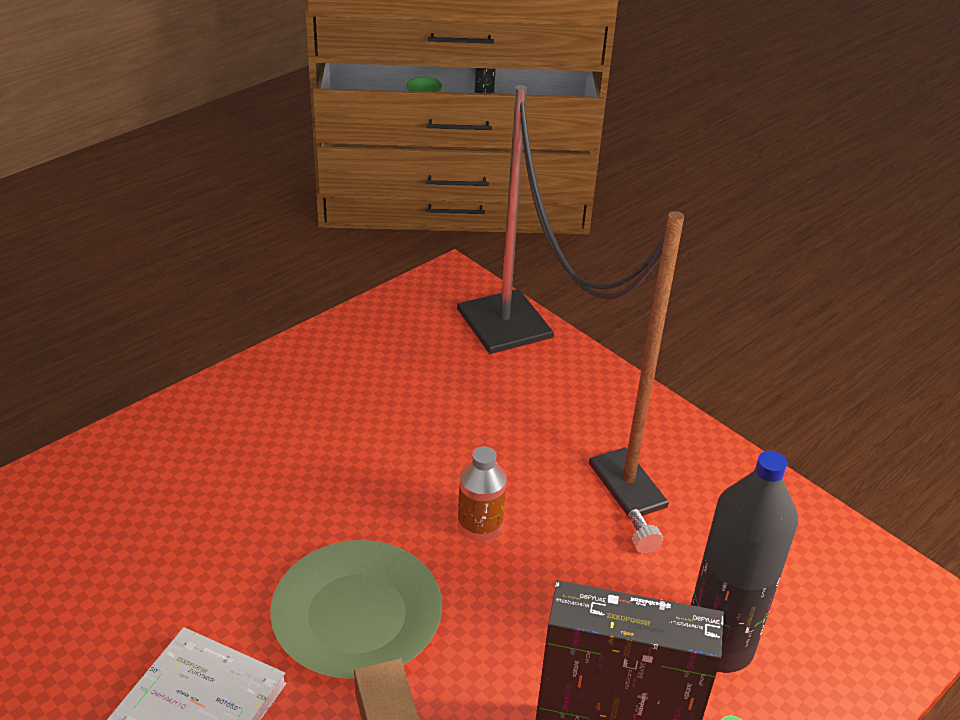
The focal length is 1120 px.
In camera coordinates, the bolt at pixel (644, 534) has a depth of one hundred forty-four centimetres.
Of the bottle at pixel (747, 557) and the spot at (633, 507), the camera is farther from the spot at (633, 507).
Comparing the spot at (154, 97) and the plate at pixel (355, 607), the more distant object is the spot at (154, 97).
